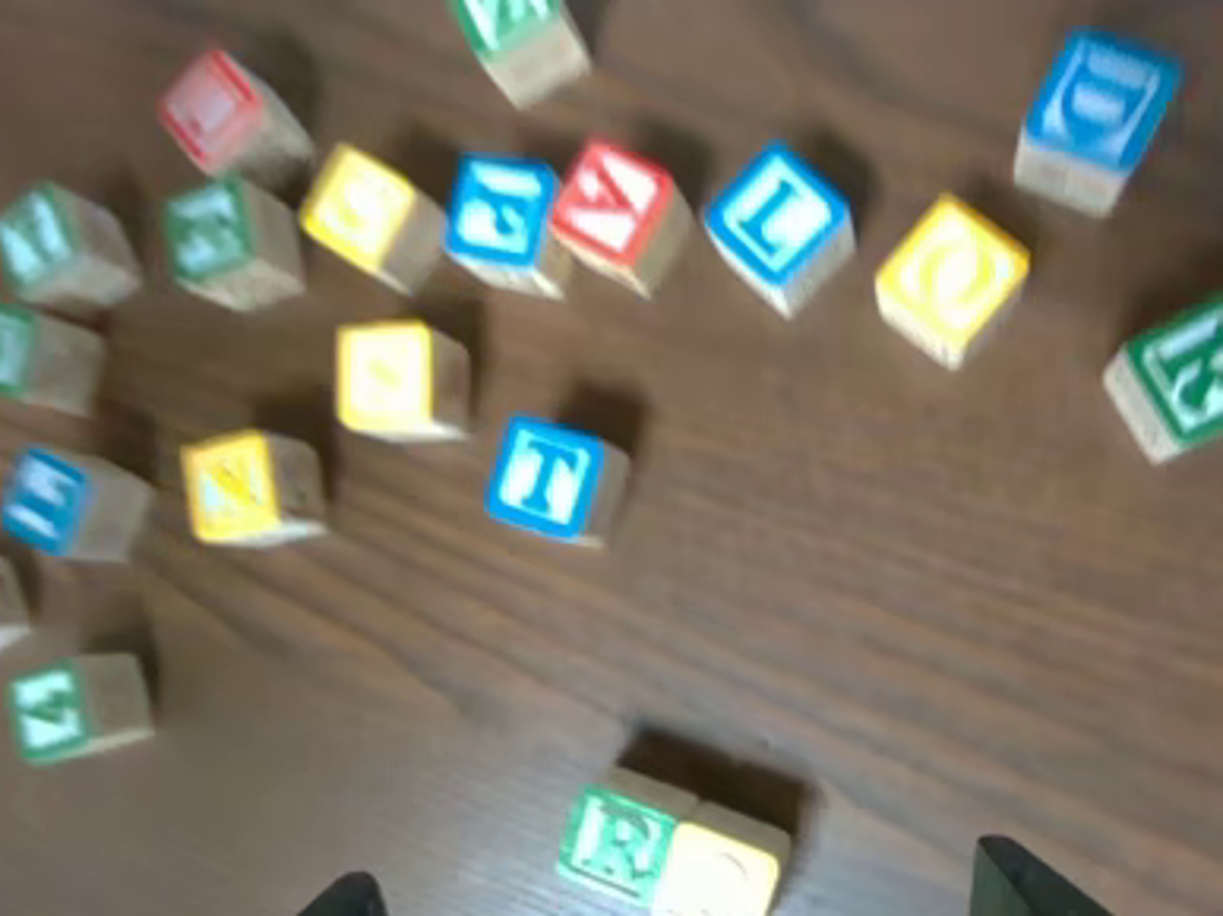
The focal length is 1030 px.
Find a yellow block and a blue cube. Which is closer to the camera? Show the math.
Yellow block: pixel (361, 200), depth ~ 31.8 cm
Blue cube: pixel (782, 235), depth ~ 28.4 cm
Depths: 28.4 < 31.8
Answer: blue cube
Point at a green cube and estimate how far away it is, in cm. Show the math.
Pixel: (1199, 377)
Endpoints: (1166, 322), (1222, 435)
Apparent size = sqrt((1222 - 1166)**2 + (435 - 322)**2) = 126 px
True size ~ 3.2 cm
Distance = focal length * true size / apparent size = 1030 * 3.2 / 126 = 26.2 cm
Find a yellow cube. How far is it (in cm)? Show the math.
Pixel: (952, 279)
Endpoints: (909, 335), (993, 224)
Apparent size = sqrt((993 - 909)**2 + (335 - 224)**2) = 139 px
True size ~ 3.5 cm
Distance = focal length * true size / apparent size = 1030 * 3.5 / 139 = 25.9 cm
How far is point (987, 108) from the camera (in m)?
0.301
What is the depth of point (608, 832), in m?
0.293
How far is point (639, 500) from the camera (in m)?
0.324
